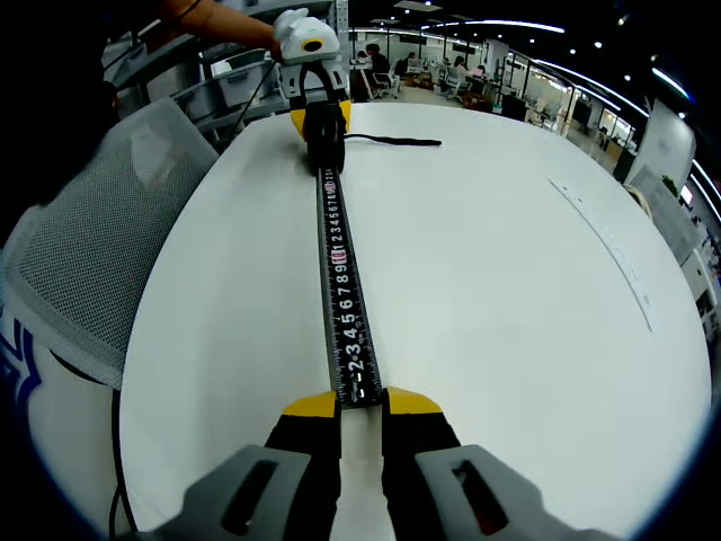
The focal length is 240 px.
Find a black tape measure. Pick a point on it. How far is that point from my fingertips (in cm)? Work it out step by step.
Where the fingertips would meet: pixel (371, 387), depth ≈ 12.5 cm
Black tape measure: pixel (352, 355), depth ≈ 12.5 cm
Forward = object depth − fingertip depth = 12.5 − 12.5 = 0.0 cm
Right of the fingertips ≈ -1.1 cm
Down from the fingertips ≈ -2.0 cm
Straight-line distance = √(forward² + right² + down²) = √(0.0² + (-1.1)² + (-2.0)²) = 2.3 cm
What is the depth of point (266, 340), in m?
0.144
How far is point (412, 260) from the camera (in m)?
0.182
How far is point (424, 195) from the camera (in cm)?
23.6
